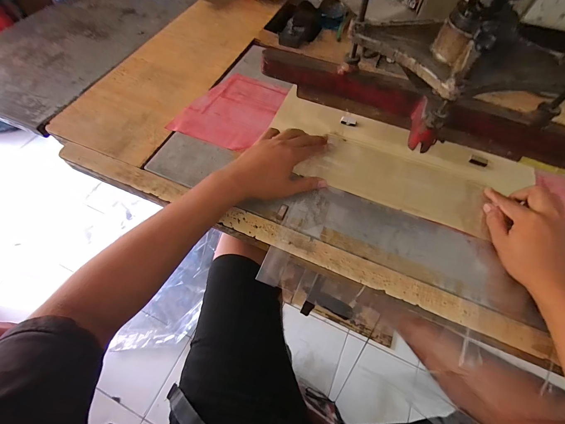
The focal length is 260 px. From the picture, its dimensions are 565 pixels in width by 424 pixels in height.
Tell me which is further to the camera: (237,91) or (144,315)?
(144,315)

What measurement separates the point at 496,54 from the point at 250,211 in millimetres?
344

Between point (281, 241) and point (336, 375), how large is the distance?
94.8 centimetres

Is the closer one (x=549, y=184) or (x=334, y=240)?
(x=334, y=240)

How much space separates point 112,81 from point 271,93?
33.0 centimetres

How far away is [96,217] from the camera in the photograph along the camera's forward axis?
1416 mm

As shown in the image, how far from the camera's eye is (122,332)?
1.11 metres

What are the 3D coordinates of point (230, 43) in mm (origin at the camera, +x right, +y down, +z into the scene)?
(-123, -400, 621)

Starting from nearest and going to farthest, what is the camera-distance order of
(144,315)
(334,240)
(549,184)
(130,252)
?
1. (130,252)
2. (334,240)
3. (549,184)
4. (144,315)

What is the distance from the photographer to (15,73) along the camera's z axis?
1.816ft

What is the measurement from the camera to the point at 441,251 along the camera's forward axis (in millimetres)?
365

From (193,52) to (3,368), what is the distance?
0.62 metres

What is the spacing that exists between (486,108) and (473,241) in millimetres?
178

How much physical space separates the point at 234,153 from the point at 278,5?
0.56 m

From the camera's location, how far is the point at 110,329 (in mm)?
323

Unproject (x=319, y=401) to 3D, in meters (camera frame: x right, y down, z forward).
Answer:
(0.109, 0.565, 0.780)

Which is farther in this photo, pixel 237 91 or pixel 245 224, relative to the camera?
pixel 237 91

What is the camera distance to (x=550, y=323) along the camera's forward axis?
298mm

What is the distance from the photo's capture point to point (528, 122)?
318mm

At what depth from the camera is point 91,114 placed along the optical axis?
496 millimetres

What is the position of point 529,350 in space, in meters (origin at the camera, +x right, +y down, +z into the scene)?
(0.296, 0.166, 0.313)

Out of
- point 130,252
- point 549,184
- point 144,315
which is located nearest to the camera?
point 130,252

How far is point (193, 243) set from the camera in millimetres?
367
